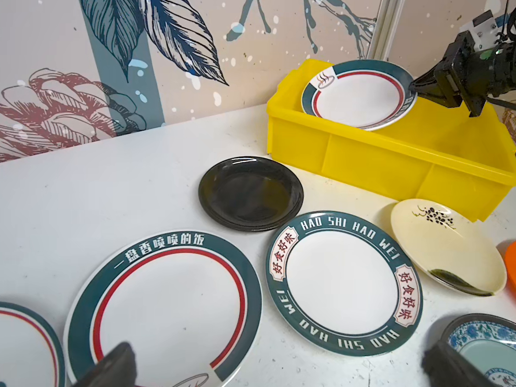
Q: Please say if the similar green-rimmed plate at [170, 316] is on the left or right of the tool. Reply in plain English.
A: Left!
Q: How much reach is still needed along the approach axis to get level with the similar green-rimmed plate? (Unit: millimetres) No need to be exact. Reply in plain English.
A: 156 mm along the approach axis.
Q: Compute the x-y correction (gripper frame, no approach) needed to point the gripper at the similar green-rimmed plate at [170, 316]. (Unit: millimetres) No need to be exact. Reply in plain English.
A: Go 110 mm left and 161 mm down.
